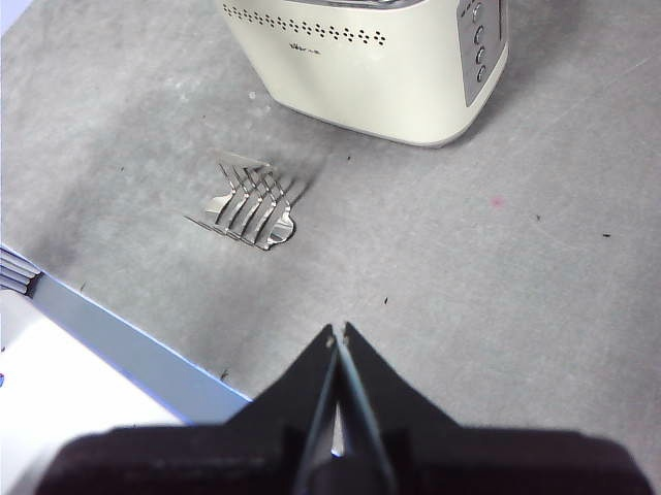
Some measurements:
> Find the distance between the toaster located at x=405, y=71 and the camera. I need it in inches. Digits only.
14
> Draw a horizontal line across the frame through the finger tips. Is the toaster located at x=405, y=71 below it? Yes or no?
no
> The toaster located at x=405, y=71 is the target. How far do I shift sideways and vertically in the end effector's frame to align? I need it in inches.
right: 2 and up: 3
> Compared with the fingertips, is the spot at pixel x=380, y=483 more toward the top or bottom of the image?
bottom
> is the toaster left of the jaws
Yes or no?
no
